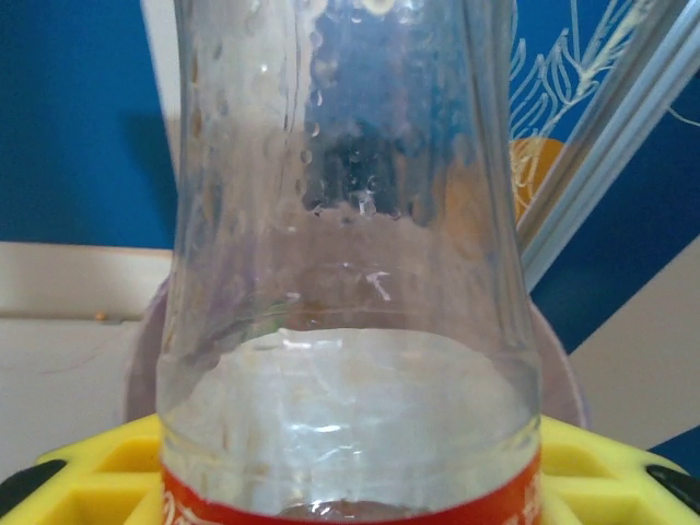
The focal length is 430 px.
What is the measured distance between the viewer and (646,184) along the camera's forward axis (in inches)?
14.43

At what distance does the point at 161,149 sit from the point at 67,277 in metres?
0.243

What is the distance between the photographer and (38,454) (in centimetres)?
45.2

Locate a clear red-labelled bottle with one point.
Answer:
(350,219)

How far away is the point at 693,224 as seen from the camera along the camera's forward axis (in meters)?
0.325

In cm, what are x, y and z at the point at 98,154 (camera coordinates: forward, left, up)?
(39.3, 23.0, 9.9)

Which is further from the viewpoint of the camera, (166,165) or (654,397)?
(166,165)

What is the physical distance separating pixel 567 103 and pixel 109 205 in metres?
0.452

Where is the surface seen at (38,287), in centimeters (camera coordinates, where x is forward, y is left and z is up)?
(52.7, 38.3, -3.0)

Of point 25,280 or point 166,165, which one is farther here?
point 25,280

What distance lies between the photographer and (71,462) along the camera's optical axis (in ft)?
0.214

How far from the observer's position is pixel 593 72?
36.0cm

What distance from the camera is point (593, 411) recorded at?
1.359 feet

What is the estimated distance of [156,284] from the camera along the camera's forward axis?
1.768 feet

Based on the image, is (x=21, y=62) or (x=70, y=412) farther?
(x=70, y=412)

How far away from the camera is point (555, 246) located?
0.474 metres

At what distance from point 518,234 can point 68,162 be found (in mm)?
475

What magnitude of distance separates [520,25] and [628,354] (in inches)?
11.54
